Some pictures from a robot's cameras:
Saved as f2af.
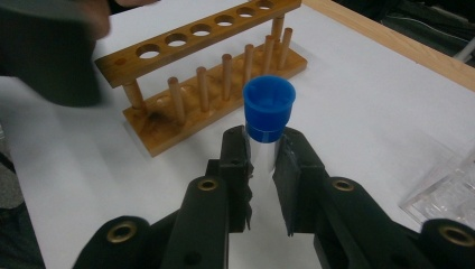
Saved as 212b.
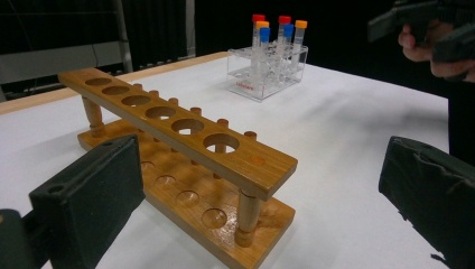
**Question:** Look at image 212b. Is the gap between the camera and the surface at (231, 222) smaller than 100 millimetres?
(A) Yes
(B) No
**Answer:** B

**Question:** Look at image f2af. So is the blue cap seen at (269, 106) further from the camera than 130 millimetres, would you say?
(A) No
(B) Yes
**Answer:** A

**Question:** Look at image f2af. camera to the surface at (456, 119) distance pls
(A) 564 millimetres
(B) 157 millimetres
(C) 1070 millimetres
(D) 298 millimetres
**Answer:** D

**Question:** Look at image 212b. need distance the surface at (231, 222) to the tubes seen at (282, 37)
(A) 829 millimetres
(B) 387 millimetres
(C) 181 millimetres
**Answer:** B

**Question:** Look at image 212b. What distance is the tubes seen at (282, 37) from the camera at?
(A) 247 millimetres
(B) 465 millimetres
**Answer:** B

